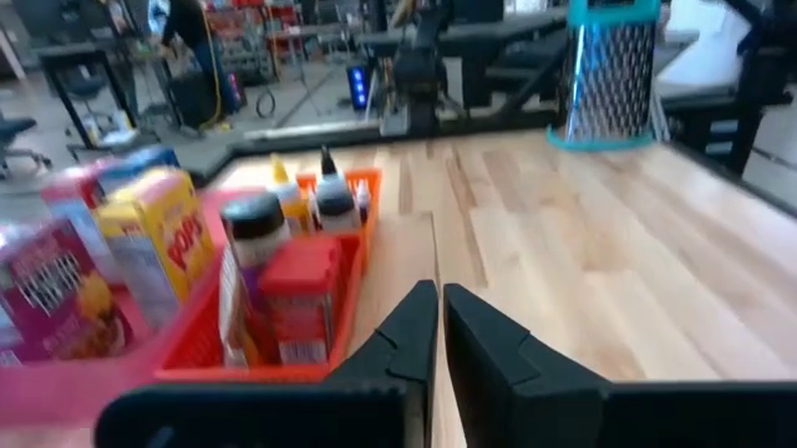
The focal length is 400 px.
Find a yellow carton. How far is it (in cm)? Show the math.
Position in the image: (151, 218)
Edge pixels: (119, 264), (206, 224)
Span in the image = sqrt((206 - 119)^2 + (264 - 224)^2) = 96 px
True span: about 7.6 cm
Depth = focal length * true span / span in the image = 400 * 7.6 / 96 = 31.7 cm
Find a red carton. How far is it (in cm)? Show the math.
Position in the image: (300, 279)
Edge pixels: (259, 300), (340, 300)
Span in the image = 340 - 259 = 81 px
True span: about 5.1 cm
Depth = focal length * true span / span in the image = 400 * 5.1 / 81 = 25.2 cm
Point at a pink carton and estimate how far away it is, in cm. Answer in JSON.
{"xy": [62, 319], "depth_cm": 28.2}
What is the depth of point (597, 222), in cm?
41.8
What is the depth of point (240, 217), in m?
0.272
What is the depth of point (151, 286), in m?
0.324
